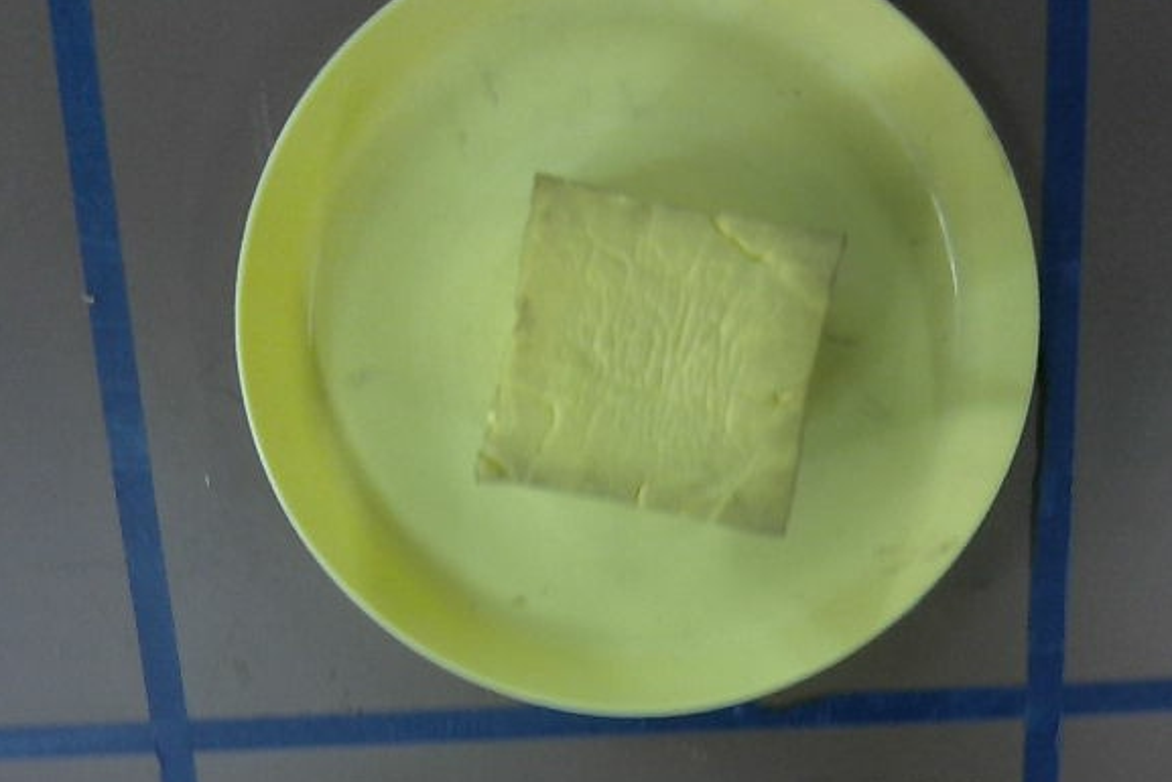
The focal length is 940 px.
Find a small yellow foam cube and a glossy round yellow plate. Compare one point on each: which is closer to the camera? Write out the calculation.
Small yellow foam cube: pixel (659, 356), depth ≈ 17.5 cm
Glossy round yellow plate: pixel (366, 585), depth ≈ 22.7 cm
Comparison: 17.5 < 22.7
Closer: small yellow foam cube
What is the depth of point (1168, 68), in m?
0.221
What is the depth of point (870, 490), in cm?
23.5
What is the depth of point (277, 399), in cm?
22.1
